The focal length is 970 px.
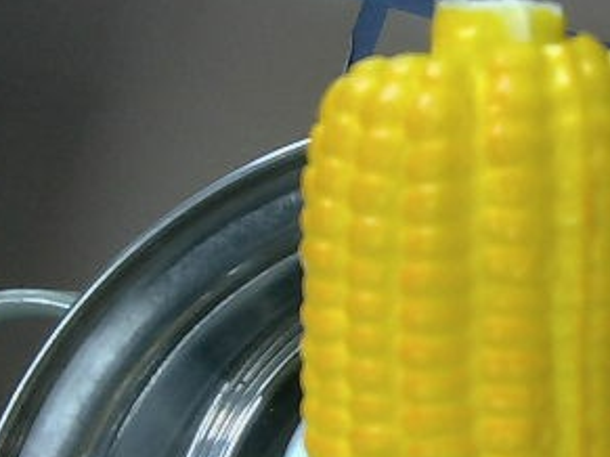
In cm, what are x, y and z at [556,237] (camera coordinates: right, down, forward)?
(3.2, 0.1, 12.0)

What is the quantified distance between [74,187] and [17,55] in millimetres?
58

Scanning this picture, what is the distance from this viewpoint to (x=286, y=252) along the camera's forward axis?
234 mm

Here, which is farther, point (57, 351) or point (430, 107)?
point (57, 351)

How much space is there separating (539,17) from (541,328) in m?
0.041

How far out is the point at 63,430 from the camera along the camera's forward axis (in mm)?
228

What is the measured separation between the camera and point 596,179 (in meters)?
0.120

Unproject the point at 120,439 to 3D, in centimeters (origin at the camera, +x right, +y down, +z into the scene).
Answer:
(-4.4, 5.1, 23.8)

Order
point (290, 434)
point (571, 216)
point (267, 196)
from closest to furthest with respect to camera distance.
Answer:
point (571, 216), point (267, 196), point (290, 434)

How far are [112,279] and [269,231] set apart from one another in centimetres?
3.7

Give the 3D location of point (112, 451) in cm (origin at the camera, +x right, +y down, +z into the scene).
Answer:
(-4.6, 5.4, 23.7)

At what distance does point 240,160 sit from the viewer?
0.365 m

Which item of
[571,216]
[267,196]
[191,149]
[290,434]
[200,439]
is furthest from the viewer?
[191,149]

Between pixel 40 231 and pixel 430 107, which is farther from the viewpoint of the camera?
pixel 40 231

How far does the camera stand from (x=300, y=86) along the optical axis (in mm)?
362

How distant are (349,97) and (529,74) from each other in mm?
24

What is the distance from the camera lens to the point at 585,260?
12.0 cm

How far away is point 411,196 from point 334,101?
0.061ft

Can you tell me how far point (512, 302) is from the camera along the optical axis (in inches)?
4.77

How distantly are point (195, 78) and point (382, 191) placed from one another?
259mm

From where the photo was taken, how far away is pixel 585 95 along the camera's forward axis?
121 mm

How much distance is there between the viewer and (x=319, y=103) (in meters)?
0.360

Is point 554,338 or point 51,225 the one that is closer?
point 554,338
